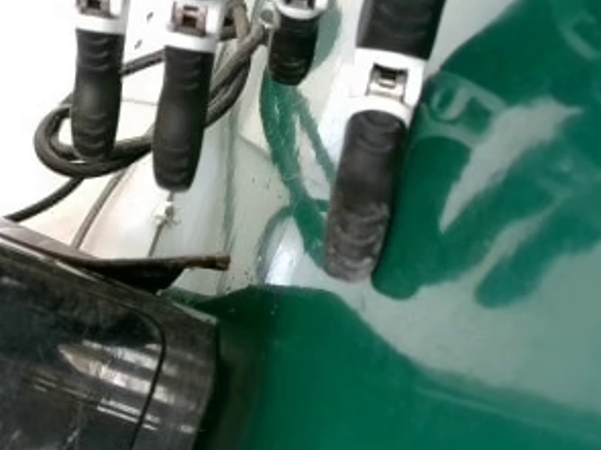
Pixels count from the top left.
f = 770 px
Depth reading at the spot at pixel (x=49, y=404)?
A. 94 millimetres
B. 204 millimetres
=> A.
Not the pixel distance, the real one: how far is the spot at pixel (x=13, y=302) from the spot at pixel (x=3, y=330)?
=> 4 millimetres.
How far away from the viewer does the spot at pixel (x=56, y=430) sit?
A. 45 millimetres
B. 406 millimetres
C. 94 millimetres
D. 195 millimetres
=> C.
